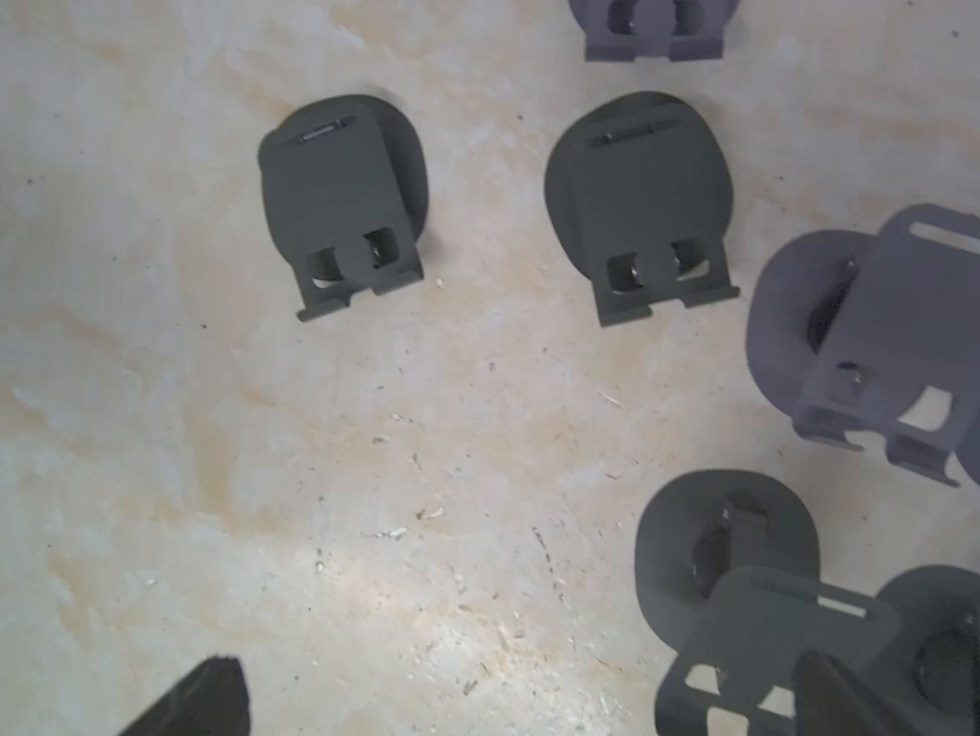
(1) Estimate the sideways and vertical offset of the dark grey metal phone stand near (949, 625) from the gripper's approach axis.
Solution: 18.8 centimetres right, 12.8 centimetres down.
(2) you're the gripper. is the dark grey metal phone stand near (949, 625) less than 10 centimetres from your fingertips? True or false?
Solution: False.
